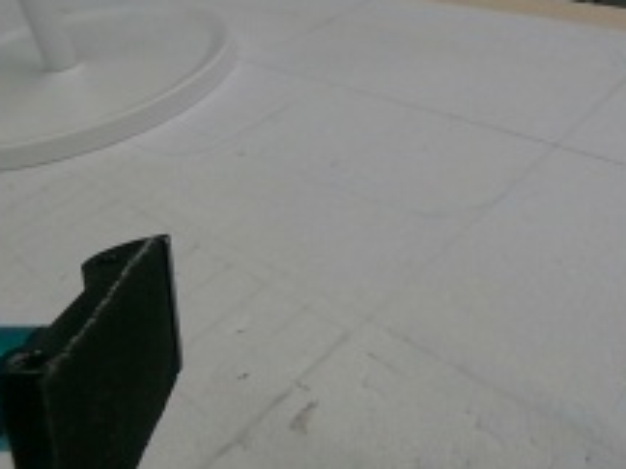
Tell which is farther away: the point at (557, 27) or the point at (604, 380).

The point at (557, 27)

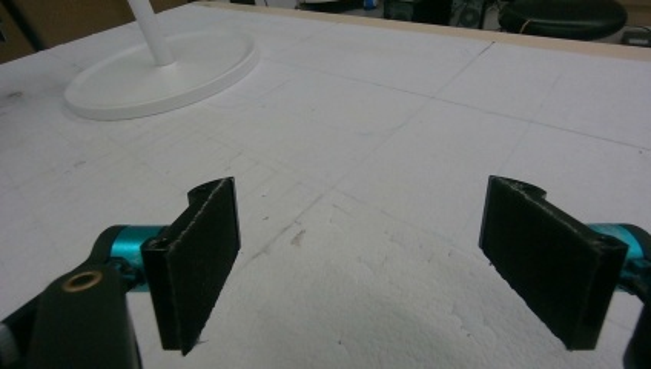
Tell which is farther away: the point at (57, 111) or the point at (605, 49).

The point at (57, 111)

